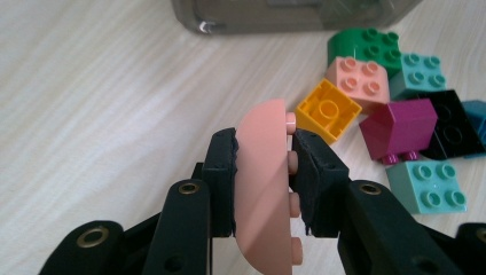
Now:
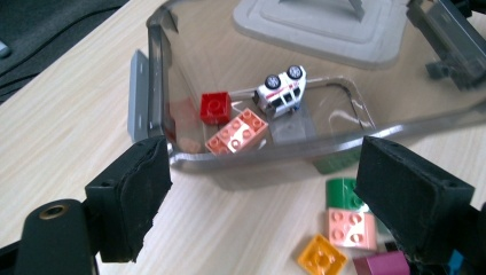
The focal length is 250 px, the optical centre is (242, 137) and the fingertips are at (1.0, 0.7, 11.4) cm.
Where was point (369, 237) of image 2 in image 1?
[385, 91]
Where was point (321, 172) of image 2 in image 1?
[324, 25]
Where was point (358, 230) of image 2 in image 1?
[373, 81]
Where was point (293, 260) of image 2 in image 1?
[291, 111]
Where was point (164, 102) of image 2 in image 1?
out of view
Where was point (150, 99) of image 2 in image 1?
out of view
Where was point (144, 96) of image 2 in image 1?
out of view
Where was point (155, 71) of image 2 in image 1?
out of view
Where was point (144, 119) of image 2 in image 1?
out of view
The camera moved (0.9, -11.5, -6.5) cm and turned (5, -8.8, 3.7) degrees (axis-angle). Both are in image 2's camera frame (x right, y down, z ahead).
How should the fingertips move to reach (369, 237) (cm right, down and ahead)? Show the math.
Match in image 1: (385, 91)
Lens distortion: small
With the camera's turn undone = (385, 91) rotated by (-5, 8.8, -3.7) degrees = (436, 98)
Parallax in y = 98 - 237 = -139 px
Pixels from centre = 98 - 137 = -39 px
Depth = (focal length * move down - pixels from centre * move ahead) / parallax = (250 * (-11.5) - (-39) * (-6.5)) / (-139) = (-2875 - 253.5) / (-139) = -3128.5 / (-139) = 22.5 cm
Right of the camera ~ 11.6 cm
Down from the camera ~ 9.1 cm
From the fingertips = (right, down, depth) - fingertips = (11.6, 9.1, 22.5) - (1.0, 0.7, 11.4) = (10.6, 8.4, 11.1) cm
Between the fingers? no
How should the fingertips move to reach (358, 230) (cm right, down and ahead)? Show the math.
Match in image 1: (373, 81)
Lens distortion: small
With the camera's turn undone = (373, 81) rotated by (-5, 8.8, -3.7) degrees = (420, 89)
Parallax in y = 89 - 230 = -141 px
Pixels from centre = 89 - 137 = -48 px
Depth = (focal length * move down - pixels from centre * move ahead) / parallax = (250 * (-11.5) - (-48) * (-6.5)) / (-141) = (-2875 - 312) / (-141) = -3187 / (-141) = 22.6 cm
Right of the camera = (x - centre x) * depth / focal length = (358 - 242) * 22.6 / 250 = 10.5 cm
Down from the camera = (y - centre y) * depth / focal length = (230 - 137) * 22.6 / 250 = 8.4 cm
From the fingertips = (right, down, depth) - fingertips = (10.5, 8.4, 22.6) - (1.0, 0.7, 11.4) = (9.5, 7.7, 11.2) cm
Between the fingers? no
